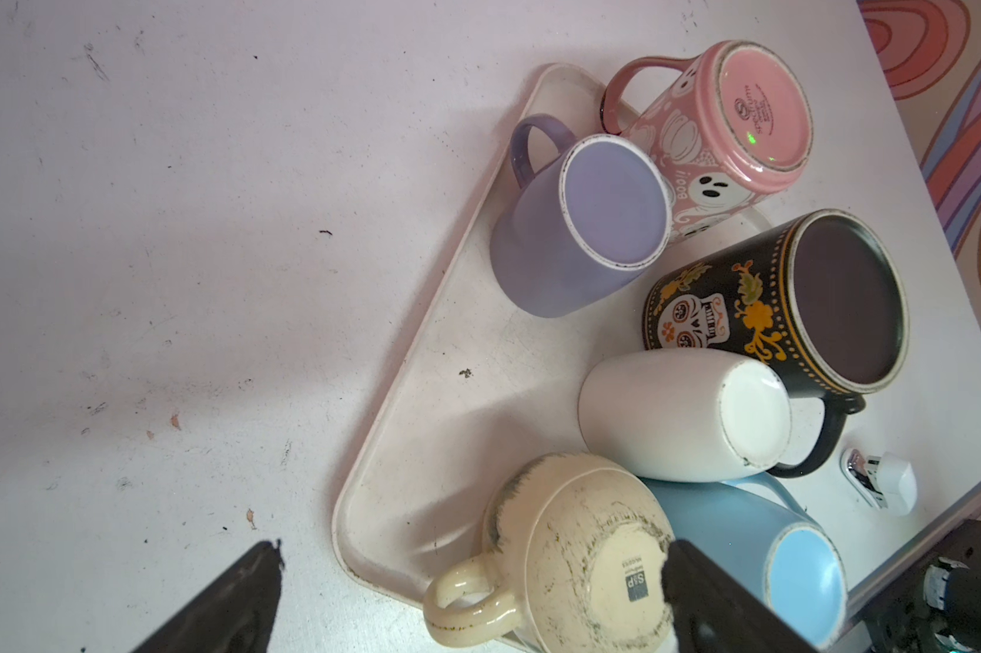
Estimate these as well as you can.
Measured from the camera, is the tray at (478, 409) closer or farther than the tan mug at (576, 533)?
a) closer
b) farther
b)
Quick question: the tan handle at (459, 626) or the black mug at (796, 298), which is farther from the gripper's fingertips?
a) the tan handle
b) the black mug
b)
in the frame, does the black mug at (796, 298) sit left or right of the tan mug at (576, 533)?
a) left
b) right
b)
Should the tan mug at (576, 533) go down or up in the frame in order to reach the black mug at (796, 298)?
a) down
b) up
b)
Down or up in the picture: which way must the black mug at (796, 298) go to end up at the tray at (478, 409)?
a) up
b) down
b)
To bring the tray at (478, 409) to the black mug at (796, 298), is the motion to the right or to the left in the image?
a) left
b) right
b)
